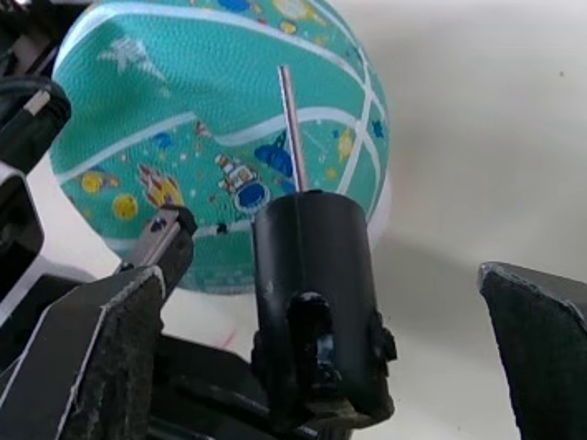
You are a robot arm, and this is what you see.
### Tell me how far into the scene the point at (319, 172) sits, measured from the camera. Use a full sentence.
The depth of the point at (319, 172) is 274 mm.

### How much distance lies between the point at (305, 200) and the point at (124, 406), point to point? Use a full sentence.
As the crow flies, the point at (305, 200) to the point at (124, 406) is 68 mm.

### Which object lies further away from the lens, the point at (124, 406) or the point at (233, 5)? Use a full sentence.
In terms of distance to the camera, between the point at (124, 406) and the point at (233, 5) the larger belongs to the point at (233, 5).

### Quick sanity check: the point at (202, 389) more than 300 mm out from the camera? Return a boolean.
false

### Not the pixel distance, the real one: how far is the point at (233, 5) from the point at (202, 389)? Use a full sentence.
A straight line from the point at (233, 5) to the point at (202, 389) would be 173 mm long.

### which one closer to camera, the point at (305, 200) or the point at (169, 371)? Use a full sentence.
The nearer to the camera, of the point at (305, 200) and the point at (169, 371), is the point at (305, 200).

